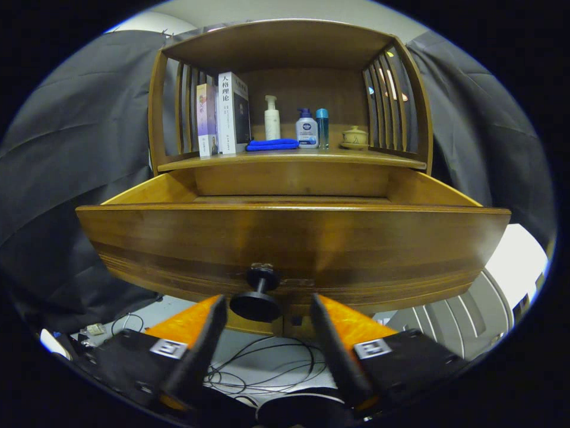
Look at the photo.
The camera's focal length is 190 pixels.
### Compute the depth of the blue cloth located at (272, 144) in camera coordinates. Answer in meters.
0.469 m

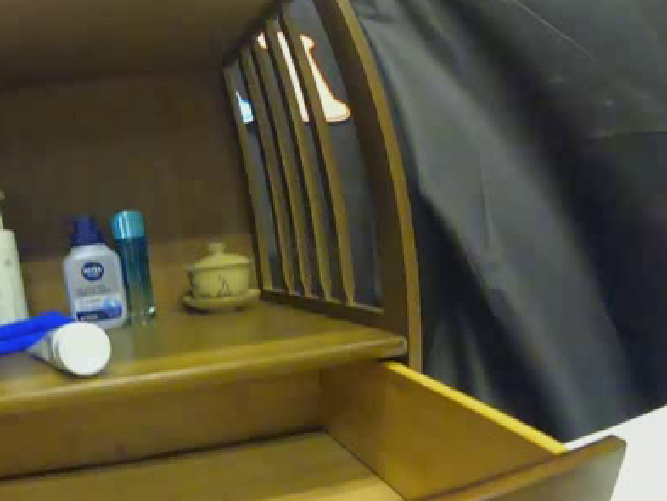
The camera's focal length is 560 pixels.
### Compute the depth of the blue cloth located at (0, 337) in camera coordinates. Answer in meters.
0.443 m

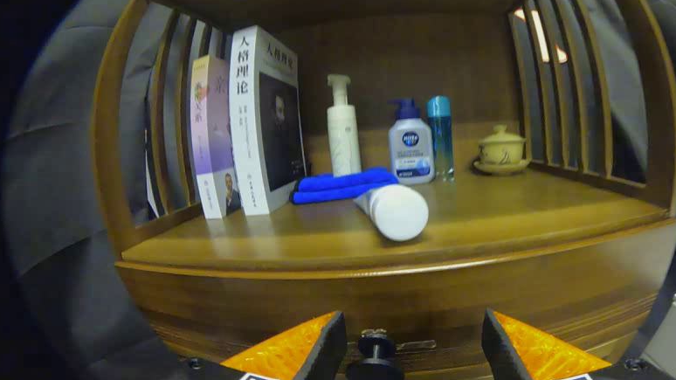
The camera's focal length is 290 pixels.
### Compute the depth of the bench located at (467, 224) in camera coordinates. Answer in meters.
0.193 m

